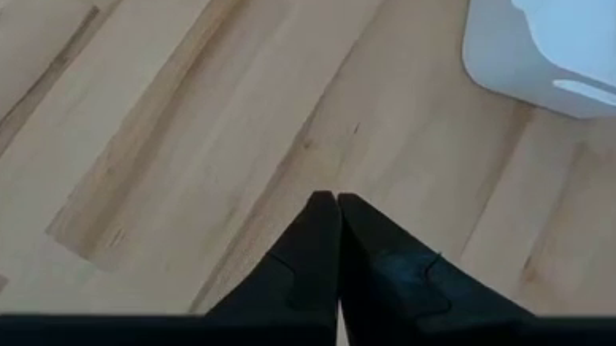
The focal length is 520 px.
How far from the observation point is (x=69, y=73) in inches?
11.47

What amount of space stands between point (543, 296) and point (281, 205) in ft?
0.651

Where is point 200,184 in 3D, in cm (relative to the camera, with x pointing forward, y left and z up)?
(30.9, 6.4, -0.7)

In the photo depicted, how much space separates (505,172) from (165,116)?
0.235 metres

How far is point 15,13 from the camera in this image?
0.285 meters

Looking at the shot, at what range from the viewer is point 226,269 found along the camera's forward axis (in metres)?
0.311

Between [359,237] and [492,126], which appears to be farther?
[492,126]

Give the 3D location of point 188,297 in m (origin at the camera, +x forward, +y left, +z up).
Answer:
(0.304, 0.070, -0.072)

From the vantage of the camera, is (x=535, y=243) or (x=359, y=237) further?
(x=535, y=243)

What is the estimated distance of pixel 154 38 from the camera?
1.001ft

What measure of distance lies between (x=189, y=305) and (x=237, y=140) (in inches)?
3.98

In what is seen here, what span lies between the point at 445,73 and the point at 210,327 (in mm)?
346

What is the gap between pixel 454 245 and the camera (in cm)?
35.2

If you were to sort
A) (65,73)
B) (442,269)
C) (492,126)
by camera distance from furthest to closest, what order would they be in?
(492,126) → (65,73) → (442,269)

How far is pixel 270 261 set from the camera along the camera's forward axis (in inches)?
2.92

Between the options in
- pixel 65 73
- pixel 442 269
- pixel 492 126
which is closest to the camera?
pixel 442 269

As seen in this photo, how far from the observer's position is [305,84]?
32.9cm

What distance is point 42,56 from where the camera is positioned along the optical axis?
0.288 meters

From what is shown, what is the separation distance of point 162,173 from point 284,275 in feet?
0.815

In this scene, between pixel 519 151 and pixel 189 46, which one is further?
pixel 519 151

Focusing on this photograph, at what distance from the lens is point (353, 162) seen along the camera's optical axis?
336 mm

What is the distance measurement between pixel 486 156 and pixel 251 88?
17.1 cm

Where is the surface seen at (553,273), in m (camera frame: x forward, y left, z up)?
(0.372, -0.173, -0.071)
